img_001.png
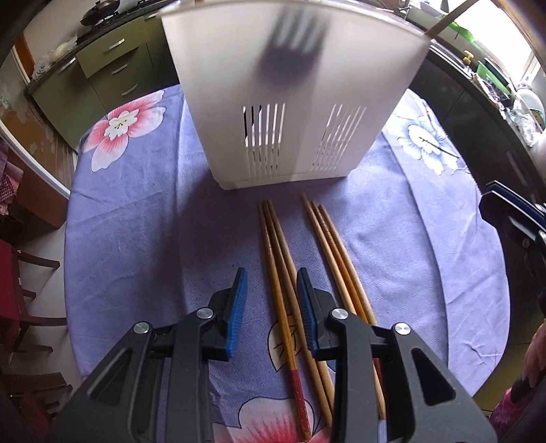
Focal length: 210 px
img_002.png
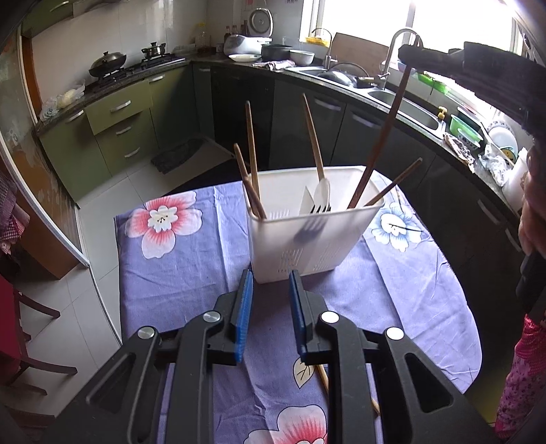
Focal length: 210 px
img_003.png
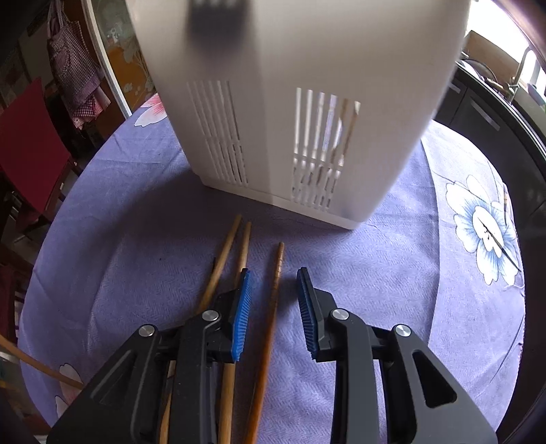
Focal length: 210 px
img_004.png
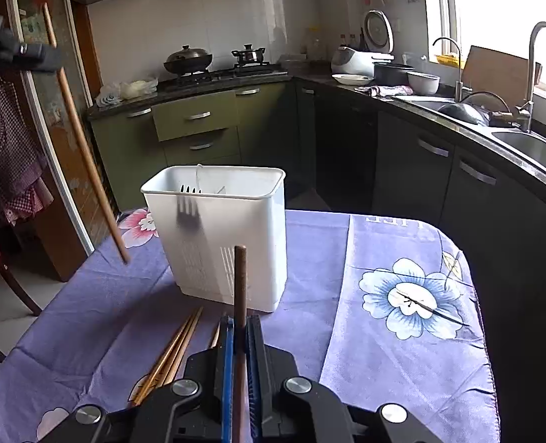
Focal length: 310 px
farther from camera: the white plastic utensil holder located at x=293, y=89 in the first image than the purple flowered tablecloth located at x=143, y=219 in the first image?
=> no
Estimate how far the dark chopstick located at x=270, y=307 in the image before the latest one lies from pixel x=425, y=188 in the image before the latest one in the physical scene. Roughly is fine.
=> Approximately 18 cm.
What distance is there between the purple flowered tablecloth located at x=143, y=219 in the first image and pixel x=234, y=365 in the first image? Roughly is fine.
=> Straight line: 16 cm.
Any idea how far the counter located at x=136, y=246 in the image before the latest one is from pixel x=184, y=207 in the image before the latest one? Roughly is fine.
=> Estimated: 5 cm.
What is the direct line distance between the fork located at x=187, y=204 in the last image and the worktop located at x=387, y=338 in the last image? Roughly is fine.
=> roughly 26 cm
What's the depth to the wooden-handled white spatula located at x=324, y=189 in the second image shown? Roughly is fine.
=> It's about 20 cm away.
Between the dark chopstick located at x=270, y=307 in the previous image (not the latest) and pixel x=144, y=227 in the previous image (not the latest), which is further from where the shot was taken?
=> Pixel x=144, y=227 in the previous image (not the latest), I'd say.
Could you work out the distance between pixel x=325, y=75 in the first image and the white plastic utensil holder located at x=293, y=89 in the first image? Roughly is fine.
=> Just about 2 cm.
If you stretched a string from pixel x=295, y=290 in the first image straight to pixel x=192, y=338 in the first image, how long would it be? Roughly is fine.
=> 11 cm
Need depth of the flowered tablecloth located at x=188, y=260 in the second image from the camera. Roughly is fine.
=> That's 33 cm.
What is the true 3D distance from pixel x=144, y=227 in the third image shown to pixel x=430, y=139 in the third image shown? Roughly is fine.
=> Straight line: 34 cm.
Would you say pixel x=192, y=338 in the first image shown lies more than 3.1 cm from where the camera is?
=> yes
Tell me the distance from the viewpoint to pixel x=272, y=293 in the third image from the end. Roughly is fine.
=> Roughly 30 cm.
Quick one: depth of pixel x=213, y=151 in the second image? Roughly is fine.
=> Roughly 175 cm from the viewpoint.
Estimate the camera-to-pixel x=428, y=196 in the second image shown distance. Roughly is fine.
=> Around 70 cm.
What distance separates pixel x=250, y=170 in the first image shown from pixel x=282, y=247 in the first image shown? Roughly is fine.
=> roughly 7 cm
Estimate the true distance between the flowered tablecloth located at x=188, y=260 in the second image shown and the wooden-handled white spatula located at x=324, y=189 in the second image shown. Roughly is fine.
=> That's roughly 24 cm.
